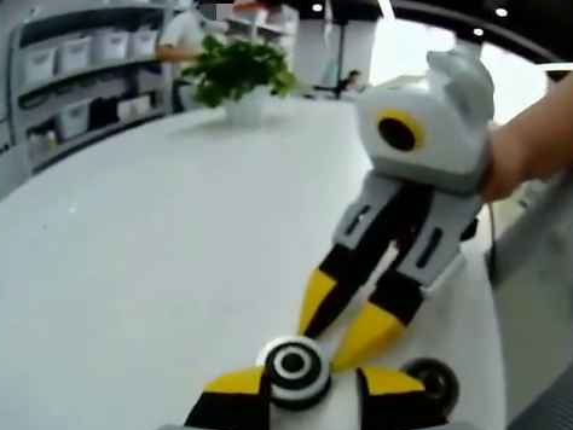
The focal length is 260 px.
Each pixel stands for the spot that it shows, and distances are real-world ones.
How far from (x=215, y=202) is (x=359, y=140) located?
1.463ft

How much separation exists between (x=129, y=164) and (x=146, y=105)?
2089 mm

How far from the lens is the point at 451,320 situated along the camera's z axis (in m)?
0.161

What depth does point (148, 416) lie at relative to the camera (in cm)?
10.1

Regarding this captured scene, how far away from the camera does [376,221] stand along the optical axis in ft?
0.527

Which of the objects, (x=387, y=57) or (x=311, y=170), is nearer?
(x=311, y=170)

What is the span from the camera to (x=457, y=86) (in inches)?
3.87

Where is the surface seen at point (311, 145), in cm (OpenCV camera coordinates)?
(5.3, -15.5, 55.4)

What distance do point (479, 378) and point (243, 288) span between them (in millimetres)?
195

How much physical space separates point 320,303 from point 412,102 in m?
0.126

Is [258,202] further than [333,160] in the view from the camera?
No

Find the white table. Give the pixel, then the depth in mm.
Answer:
[120,255], 230 mm

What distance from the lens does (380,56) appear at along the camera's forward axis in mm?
3942

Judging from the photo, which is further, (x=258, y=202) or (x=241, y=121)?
(x=241, y=121)

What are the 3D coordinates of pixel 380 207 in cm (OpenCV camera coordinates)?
(6.1, -0.6, 16.1)

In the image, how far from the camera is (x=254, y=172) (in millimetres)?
410

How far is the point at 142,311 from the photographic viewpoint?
171 mm

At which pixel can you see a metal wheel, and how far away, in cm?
(296, 370), 11.8 cm

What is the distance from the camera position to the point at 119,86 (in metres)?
1.837
